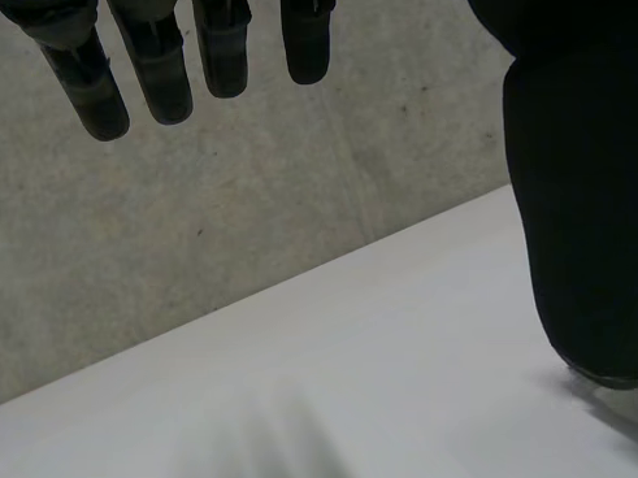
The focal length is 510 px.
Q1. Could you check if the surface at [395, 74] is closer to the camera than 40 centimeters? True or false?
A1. false

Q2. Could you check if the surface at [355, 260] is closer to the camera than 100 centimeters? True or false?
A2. true

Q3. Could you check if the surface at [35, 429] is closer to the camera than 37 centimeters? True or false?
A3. false

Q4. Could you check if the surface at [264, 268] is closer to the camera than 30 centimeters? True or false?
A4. false

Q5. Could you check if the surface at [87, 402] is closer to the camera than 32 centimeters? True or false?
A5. false

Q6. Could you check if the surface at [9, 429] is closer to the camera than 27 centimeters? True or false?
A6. false

